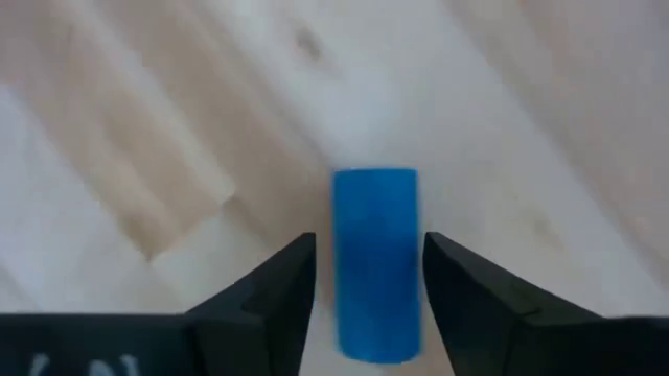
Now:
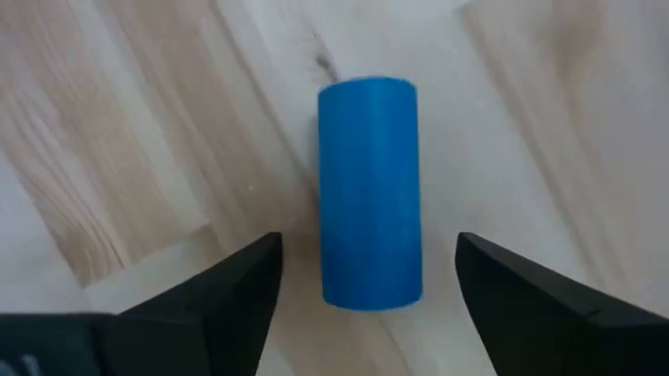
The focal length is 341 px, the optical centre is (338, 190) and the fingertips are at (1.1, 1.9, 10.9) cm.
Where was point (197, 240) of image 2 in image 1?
[229, 210]
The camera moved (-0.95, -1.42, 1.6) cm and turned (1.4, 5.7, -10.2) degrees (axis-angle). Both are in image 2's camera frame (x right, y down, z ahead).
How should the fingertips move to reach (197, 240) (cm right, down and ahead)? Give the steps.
Match in image 1: (229, 210)
Lens distortion: small
Without the rotation = (229, 210) rotated by (-1.4, -5.7, 10.2) degrees = (188, 196)
Parallax in y = 196 − 240 = -44 px
Pixels from centre = 196 − 190 = 6 px
Depth = (focal length × move down − pixels from centre × move ahead) / parallax = (341 × (-1.42) − 6 × 1.6) / (-44) = (-484.22 − 9.6) / (-44) = -493.82 / (-44) = 11.2 cm
Right of the camera = (x − centre x) × depth / focal length = (197 − 338) × 11.2 / 341 = -4.6 cm
Down from the camera = (y − centre y) × depth / focal length = (240 − 190) × 11.2 / 341 = 1.6 cm
Offset = (right, down, depth) − fingertips = (-4.6, 1.6, 11.2) − (1.1, 1.9, 10.9) = (-5.7, -0.3, 0.3) cm
Would closing now pinch that exact spot? no
